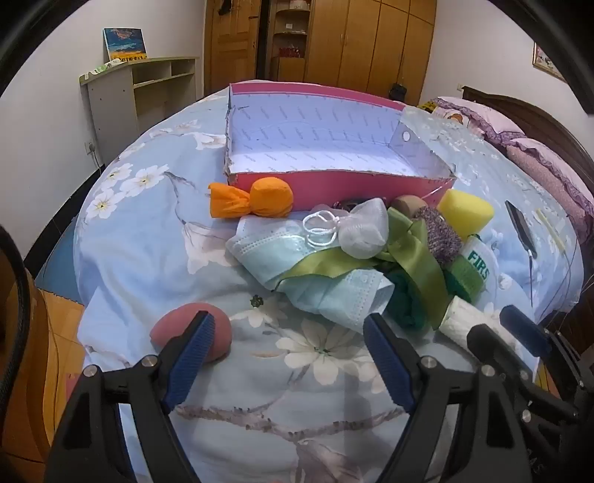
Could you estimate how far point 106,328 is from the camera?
0.126 metres

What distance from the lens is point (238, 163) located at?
0.869 feet

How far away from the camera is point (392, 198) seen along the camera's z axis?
222mm

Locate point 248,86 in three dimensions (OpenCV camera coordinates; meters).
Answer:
(-0.052, -0.224, 0.241)

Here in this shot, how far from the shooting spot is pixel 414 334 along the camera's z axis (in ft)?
0.498

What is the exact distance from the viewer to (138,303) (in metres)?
0.142

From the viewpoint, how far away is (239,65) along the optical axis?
2.257 metres

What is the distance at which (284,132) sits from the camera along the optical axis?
312mm

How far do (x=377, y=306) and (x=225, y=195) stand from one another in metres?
0.139

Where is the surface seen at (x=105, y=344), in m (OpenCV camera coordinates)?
(-0.131, 0.066, 0.115)

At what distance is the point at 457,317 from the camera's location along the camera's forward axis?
13.9 centimetres

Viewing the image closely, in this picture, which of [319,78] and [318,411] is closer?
[318,411]

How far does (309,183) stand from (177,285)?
0.141 m

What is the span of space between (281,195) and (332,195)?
70mm

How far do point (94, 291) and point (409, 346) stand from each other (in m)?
0.238

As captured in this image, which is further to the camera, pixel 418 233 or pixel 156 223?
pixel 156 223

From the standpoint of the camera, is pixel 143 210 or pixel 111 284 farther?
pixel 143 210

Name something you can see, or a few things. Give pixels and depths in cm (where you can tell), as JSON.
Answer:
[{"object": "blue floral sheet", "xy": [315, 357], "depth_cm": 13.3}, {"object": "dark red ball", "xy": [172, 325], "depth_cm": 12.1}, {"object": "pink box", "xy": [334, 185], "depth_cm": 20.2}, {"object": "shelf", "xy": [137, 92]}]
